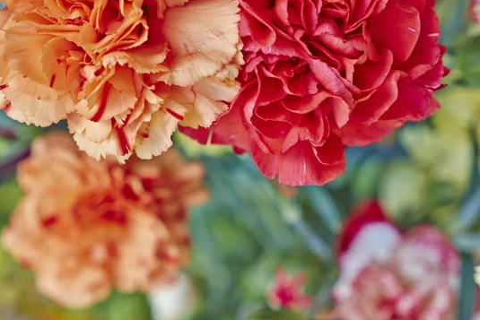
Along the camera's viewing axis, the red carnation flower at (326, 30) is 0.158m out.
The second orange carnation measures 0.057m across.
A string stretched from the carnation petal at (200, 38) to the red carnation flower at (326, 30) would measure 0.023m.
Along the camera's viewing axis, the carnation petal at (200, 38) is 0.155m out.
